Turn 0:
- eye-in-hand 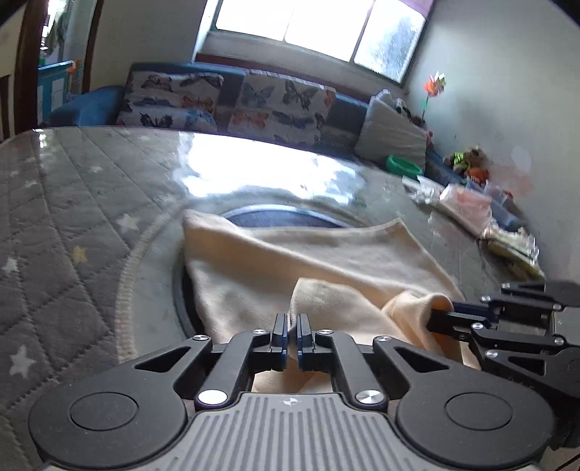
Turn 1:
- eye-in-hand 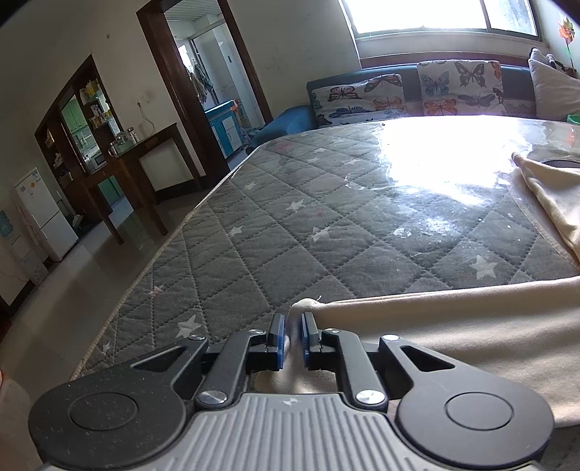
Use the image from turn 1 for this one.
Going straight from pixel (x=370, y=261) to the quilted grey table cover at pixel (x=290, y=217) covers 0.118 metres.
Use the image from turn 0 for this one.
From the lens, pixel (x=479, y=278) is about 0.342 metres away.
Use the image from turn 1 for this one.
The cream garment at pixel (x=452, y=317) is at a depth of 0.133 metres.
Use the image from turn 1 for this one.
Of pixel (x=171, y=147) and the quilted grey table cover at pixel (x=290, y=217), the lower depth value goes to the quilted grey table cover at pixel (x=290, y=217).
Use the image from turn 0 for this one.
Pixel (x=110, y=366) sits 0.128 metres from the camera.
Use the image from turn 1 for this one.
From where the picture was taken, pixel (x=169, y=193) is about 2.731 metres away.
